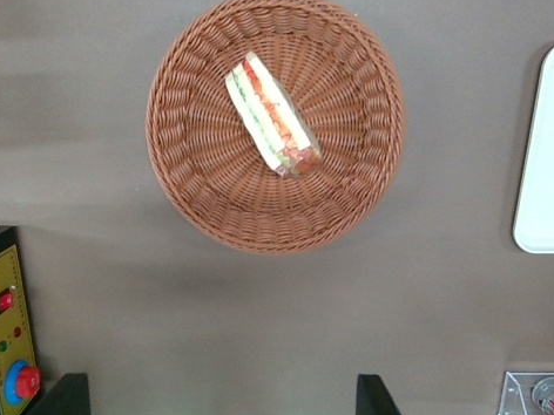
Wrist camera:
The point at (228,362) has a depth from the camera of 66 centimetres.
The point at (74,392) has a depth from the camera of 13 centimetres.
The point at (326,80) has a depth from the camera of 55 centimetres.
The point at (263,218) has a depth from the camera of 59 centimetres.
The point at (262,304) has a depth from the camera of 64 centimetres.
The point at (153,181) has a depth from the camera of 60 centimetres.
